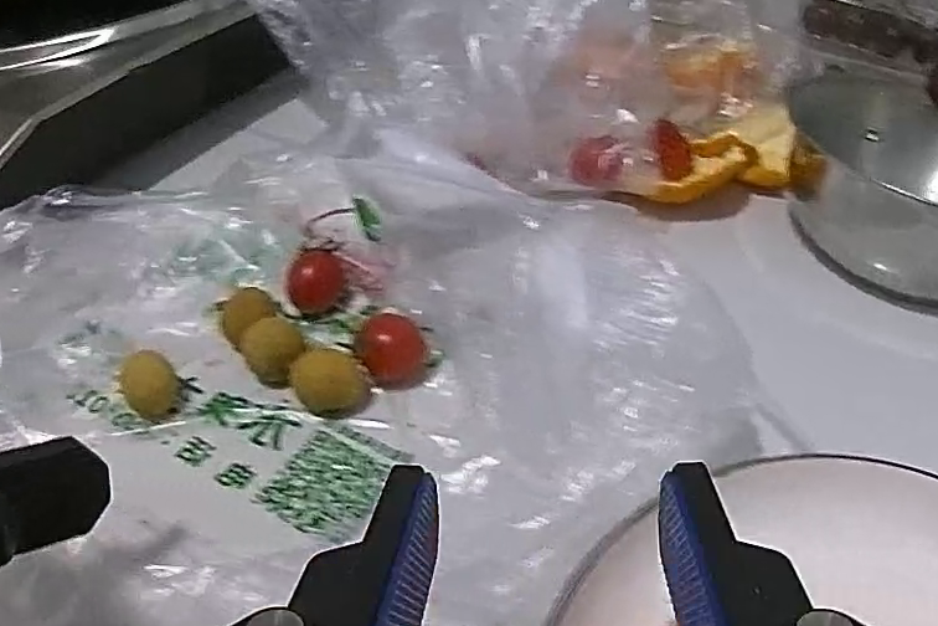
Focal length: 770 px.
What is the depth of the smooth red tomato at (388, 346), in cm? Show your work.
Physical size ~ 2.9 cm
Edge pixels: (364, 322), (417, 375)
Size in pixels = sqrt((417 - 364)**2 + (375 - 322)**2) = 75 px
Depth = focal length * physical size / size in pixels = 770 * 2.9 / 75 = 29.8 cm
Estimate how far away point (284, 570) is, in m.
0.224
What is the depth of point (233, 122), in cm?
49.2
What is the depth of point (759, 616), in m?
0.082
